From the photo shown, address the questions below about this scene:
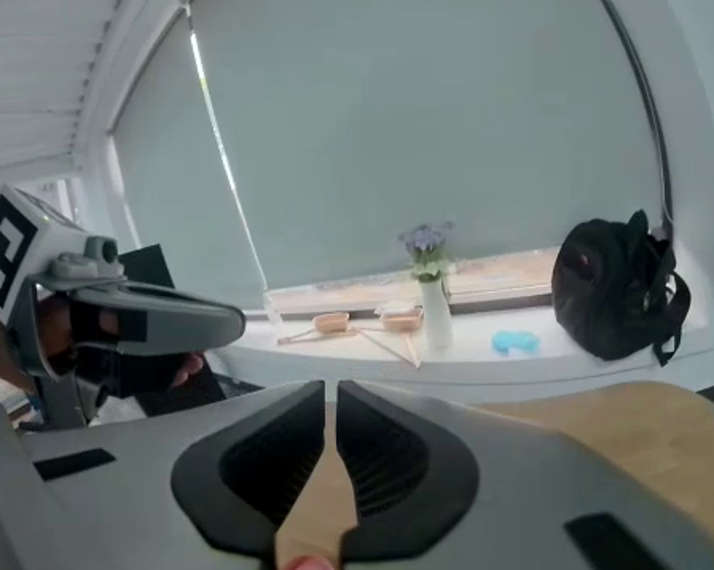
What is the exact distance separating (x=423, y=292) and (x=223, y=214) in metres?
1.08

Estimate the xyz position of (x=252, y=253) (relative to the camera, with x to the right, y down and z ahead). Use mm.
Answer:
(-538, -156, 1159)

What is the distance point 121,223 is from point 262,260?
1997 millimetres

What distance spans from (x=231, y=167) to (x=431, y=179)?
93.2 cm

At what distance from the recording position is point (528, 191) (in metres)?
0.65

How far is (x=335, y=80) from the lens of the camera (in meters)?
0.69

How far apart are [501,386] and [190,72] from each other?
6.732ft

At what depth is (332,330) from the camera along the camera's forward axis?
110.3 centimetres

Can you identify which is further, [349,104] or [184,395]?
[184,395]

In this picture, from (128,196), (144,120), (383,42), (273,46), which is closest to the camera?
(383,42)

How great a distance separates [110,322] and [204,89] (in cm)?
147.0

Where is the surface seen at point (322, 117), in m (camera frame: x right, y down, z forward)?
(-0.117, -0.626, 0.765)

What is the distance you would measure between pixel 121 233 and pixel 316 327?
2364 millimetres

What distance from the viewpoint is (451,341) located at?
2.634ft

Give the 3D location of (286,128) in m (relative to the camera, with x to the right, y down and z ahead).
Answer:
(-0.279, -0.639, 0.830)

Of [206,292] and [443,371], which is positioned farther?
[206,292]

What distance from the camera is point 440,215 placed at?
0.78m

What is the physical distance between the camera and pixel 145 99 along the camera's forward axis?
1.05m

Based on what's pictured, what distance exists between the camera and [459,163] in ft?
2.26

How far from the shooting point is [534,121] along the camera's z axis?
0.55m

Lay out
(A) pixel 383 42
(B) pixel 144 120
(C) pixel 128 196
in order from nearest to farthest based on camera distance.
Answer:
(A) pixel 383 42, (B) pixel 144 120, (C) pixel 128 196

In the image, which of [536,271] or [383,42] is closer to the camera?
[383,42]

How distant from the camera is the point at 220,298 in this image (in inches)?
55.35
